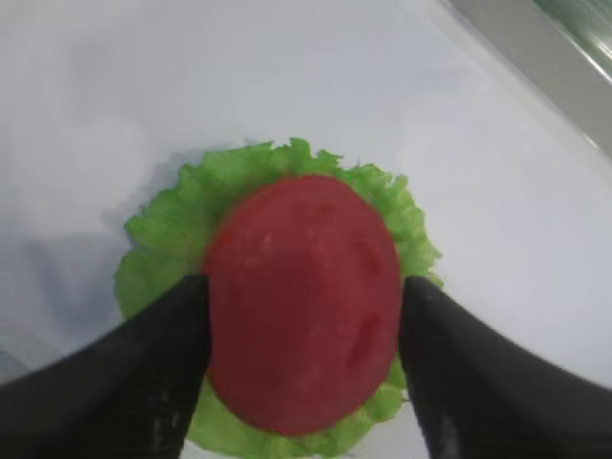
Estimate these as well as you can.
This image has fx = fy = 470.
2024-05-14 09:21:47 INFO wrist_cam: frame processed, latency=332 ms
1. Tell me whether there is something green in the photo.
Yes, there is something green in the photo.
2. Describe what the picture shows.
A round, dark red item lies on a frilly green leaf on a pale surface, with two dark gripper fingers at either side of it.
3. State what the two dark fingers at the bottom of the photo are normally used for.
Gripping and picking up objects.
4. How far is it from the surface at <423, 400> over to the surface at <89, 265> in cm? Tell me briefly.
13 cm
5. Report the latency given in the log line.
The latency is 332 ms.
